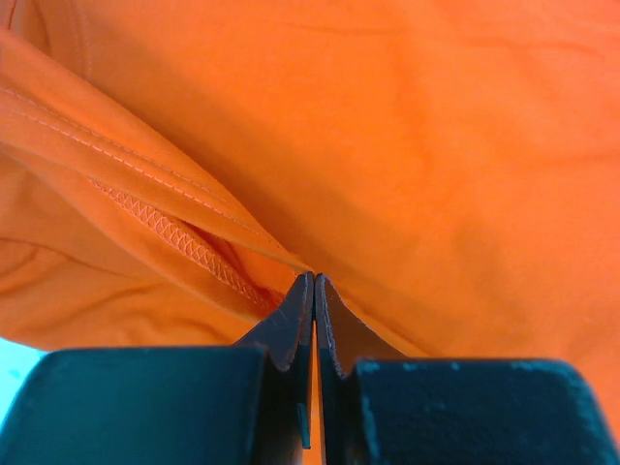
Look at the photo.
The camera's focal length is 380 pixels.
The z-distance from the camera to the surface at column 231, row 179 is 20.1 cm.
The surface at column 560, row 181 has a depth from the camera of 18.5 cm.
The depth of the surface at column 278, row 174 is 19.9 cm.
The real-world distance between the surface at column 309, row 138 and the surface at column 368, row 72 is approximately 4.4 cm.
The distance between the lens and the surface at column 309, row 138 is 19.5 cm.
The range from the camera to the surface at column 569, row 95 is 18.1 cm.
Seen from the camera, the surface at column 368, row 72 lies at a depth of 18.9 cm.
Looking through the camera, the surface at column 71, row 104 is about 15.4 cm away.
